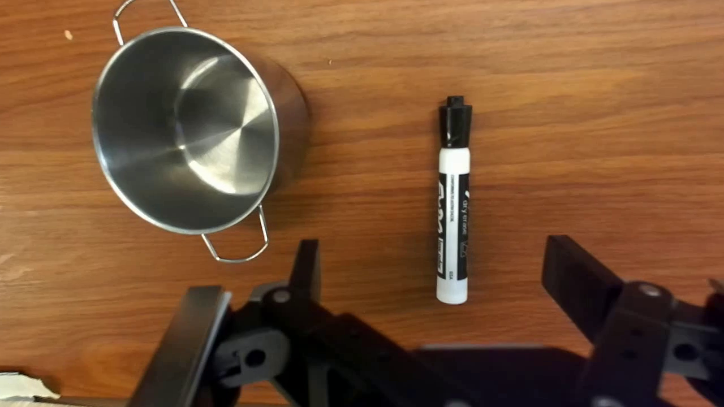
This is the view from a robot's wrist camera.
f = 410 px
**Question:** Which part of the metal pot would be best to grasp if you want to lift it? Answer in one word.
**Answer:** Handle

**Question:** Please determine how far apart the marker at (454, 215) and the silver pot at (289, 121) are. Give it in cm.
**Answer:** Approx. 11.5 cm

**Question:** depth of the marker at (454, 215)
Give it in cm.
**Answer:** Approx. 25.8 cm

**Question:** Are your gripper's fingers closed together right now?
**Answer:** No, your gripper's fingers are spread apart.

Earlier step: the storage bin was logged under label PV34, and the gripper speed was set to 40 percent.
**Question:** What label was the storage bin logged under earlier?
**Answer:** Label PV34

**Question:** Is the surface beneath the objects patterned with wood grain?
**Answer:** Yes, the surface shows a wood grain pattern.

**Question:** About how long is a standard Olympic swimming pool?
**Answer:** A standard Olympic swimming pool is 50 metres long.

